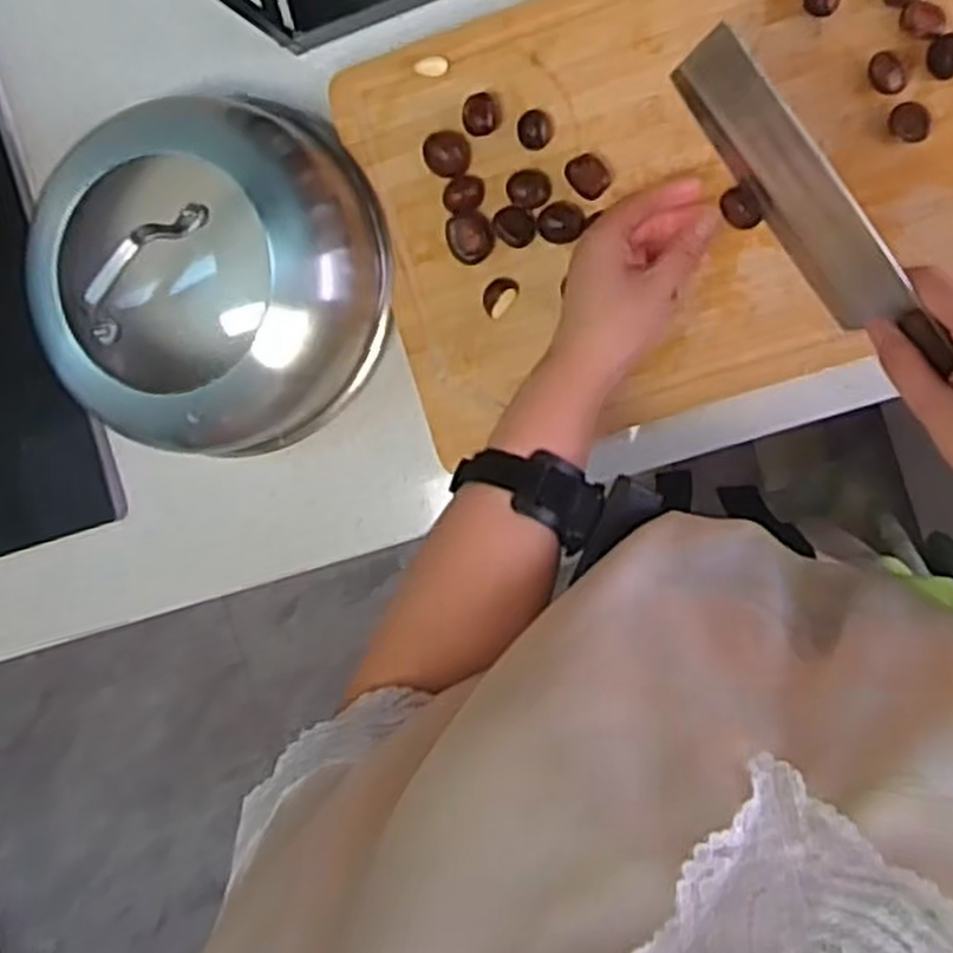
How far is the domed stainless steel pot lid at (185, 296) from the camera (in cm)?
63.4
